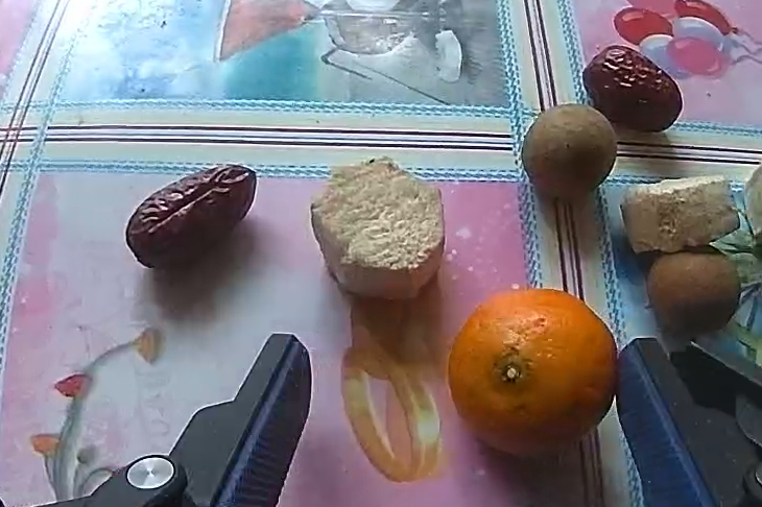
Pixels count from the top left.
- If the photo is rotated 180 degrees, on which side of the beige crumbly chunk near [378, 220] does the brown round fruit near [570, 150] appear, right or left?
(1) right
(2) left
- 2
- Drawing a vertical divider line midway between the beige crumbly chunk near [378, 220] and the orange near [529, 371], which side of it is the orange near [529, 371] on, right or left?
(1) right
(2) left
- 1
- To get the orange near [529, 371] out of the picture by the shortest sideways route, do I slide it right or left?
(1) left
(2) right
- 2
